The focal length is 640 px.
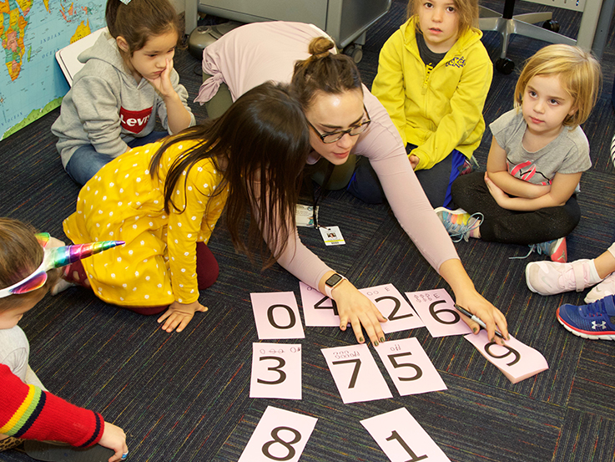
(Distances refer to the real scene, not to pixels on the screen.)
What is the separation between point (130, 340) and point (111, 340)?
0.17ft

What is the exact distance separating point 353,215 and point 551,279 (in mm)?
736

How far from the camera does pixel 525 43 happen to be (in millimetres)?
3841

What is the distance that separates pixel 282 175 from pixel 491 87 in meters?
2.14

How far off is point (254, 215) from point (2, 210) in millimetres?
1072

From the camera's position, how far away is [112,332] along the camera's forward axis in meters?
1.81

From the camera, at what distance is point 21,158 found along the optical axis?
2.52 metres

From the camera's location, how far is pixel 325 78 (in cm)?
164

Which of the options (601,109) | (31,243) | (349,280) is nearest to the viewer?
(31,243)

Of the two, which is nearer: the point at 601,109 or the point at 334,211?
the point at 334,211

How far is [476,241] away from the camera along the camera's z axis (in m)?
2.29

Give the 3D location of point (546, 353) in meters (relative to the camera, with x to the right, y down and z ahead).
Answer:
(0.70, 0.36, 1.85)

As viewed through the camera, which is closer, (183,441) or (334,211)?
(183,441)

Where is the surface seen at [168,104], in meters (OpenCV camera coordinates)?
(-0.49, -0.44, 2.24)

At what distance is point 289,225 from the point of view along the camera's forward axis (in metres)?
1.77

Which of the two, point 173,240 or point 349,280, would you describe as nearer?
point 173,240

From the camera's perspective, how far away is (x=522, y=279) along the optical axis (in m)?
2.13

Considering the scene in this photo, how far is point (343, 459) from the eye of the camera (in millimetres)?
1502

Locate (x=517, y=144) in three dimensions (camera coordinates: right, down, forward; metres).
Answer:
(0.72, -0.30, 2.19)

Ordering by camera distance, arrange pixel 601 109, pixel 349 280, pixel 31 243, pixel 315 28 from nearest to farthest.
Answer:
pixel 31 243 < pixel 349 280 < pixel 315 28 < pixel 601 109

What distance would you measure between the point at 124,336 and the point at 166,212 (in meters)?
0.38

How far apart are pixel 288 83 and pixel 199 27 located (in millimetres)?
1897

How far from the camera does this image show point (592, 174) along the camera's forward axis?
8.79 feet
